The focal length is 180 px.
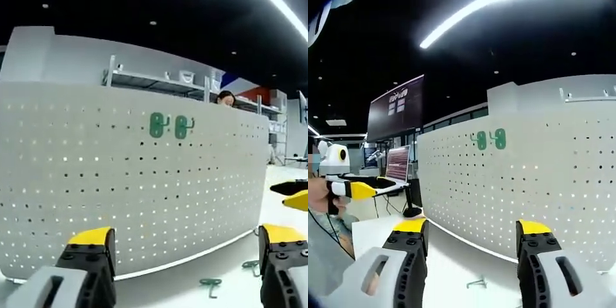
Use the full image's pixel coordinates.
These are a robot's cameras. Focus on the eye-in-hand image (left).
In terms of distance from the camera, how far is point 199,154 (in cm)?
36.9

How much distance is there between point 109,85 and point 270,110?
3464mm

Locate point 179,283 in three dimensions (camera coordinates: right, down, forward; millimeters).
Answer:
(40, 270, 310)

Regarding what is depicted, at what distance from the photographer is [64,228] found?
27.3 centimetres

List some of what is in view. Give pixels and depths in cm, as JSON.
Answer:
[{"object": "white pegboard mounting plate", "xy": [104, 183], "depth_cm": 29.6}]

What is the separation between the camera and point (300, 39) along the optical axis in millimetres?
1903

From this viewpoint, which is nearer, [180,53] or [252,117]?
[252,117]

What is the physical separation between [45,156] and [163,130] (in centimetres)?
20.7

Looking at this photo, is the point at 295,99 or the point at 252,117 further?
the point at 295,99

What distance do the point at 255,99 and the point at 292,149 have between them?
1.868 meters

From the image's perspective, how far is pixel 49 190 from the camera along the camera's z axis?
0.848ft

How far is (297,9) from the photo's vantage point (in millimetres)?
1312

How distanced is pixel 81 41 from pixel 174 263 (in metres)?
3.078

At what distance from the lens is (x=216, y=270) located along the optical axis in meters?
0.340

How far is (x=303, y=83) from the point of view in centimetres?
339.9

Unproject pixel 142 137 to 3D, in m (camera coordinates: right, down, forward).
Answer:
(-0.020, -0.029, 0.314)

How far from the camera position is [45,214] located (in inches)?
10.14

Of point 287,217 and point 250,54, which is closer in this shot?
point 287,217
